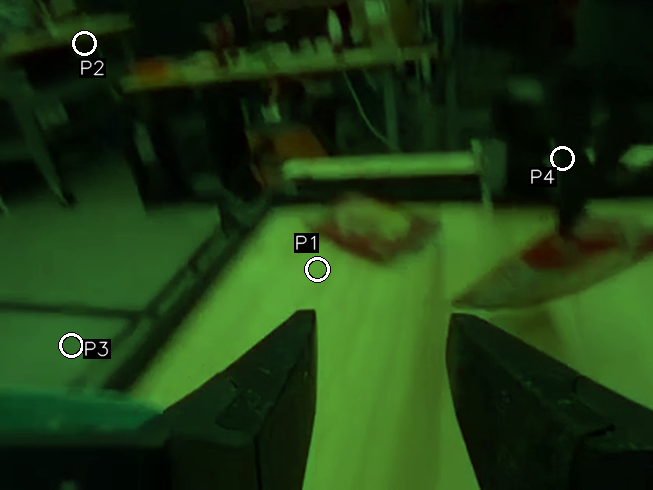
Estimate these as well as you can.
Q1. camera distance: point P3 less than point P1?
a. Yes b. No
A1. b

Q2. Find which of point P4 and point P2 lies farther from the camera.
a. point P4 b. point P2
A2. b

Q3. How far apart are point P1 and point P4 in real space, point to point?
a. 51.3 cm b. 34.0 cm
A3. b

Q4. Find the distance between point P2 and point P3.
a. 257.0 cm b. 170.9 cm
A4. a

